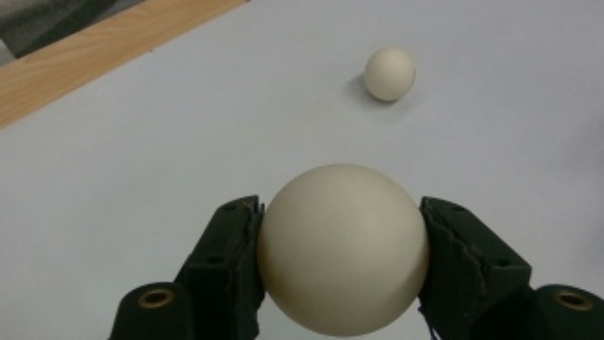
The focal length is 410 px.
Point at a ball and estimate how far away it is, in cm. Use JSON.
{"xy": [317, 277], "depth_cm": 8.3}
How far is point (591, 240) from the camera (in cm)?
27.4
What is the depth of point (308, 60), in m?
0.355
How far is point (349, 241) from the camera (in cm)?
8.2
